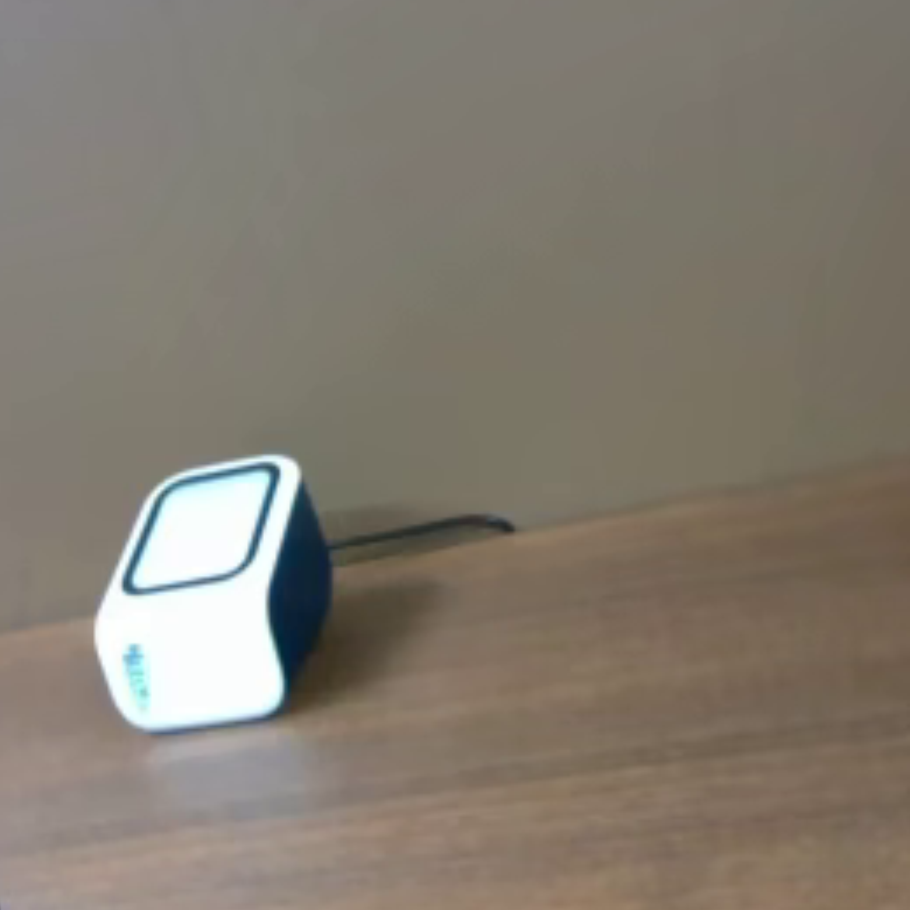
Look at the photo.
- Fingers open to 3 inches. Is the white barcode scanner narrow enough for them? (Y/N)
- N
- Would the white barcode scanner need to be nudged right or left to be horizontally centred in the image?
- right
